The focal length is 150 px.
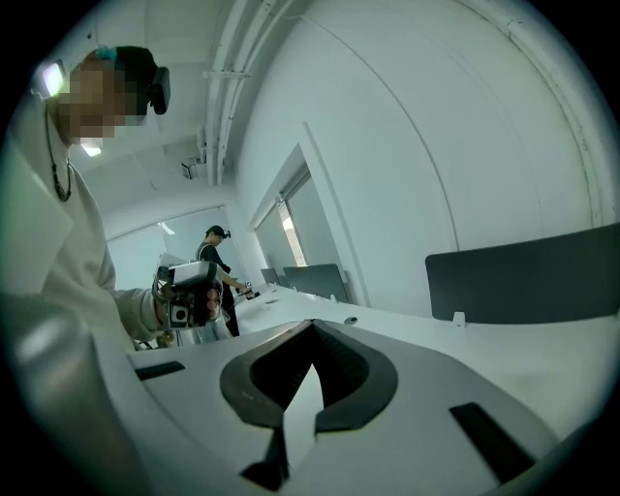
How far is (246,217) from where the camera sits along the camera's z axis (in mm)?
2270

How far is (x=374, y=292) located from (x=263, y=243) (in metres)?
2.08

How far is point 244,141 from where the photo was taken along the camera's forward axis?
1586 mm

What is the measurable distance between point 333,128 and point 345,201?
38.1cm

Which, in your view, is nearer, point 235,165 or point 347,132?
point 347,132

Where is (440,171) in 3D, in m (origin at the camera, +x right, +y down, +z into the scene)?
(0.418, -0.249, 0.354)

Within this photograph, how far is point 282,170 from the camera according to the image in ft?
3.48

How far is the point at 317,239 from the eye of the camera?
4.144 ft

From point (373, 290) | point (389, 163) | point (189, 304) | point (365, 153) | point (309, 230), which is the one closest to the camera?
point (189, 304)

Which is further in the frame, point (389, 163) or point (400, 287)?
point (400, 287)

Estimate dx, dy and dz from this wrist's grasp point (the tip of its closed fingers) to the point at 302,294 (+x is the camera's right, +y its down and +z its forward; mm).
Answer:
(-78, 342, 1097)

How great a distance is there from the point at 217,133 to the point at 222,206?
4.024 ft

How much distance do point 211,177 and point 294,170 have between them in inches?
75.65

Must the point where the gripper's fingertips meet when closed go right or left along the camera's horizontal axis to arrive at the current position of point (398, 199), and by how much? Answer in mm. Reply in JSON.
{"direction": "right", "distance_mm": 338}

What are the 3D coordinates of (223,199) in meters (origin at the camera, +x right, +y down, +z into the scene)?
(-1.604, -0.873, 2.304)

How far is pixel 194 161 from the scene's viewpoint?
1.83 m

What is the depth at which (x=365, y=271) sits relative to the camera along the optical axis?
73.5 cm

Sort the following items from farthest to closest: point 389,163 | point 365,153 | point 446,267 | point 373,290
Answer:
1. point 373,290
2. point 365,153
3. point 389,163
4. point 446,267

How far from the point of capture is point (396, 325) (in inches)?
18.65

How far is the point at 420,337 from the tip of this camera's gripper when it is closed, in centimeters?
50.5

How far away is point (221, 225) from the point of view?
2248 mm

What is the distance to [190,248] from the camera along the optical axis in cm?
189.4

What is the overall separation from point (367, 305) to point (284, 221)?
1.23 meters

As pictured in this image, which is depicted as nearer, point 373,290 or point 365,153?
point 365,153

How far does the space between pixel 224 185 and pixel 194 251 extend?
129.7 cm

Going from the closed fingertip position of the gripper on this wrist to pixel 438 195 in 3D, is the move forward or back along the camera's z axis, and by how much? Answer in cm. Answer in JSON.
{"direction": "forward", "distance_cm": 27.7}

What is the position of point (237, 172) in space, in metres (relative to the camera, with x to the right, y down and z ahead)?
(-1.263, -1.262, 2.143)
